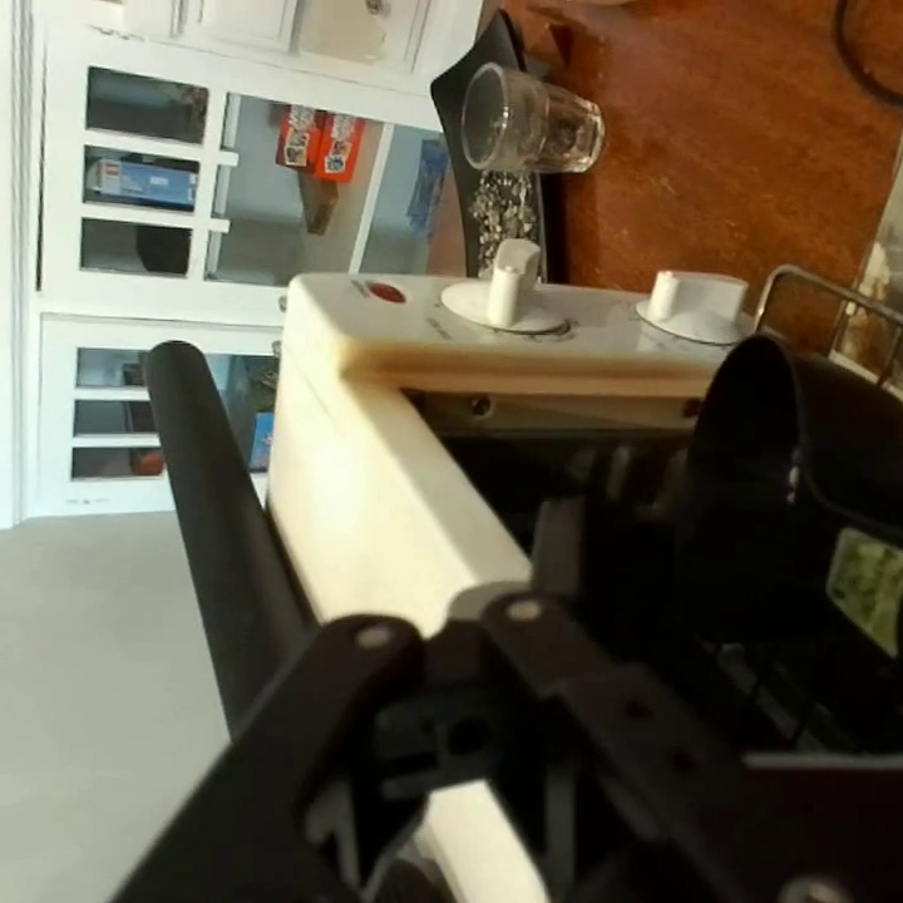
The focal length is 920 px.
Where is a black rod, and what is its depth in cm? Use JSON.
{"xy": [211, 514], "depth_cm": 27.6}
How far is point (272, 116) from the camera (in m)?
1.68
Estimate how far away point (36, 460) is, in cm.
174.5
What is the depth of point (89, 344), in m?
1.63
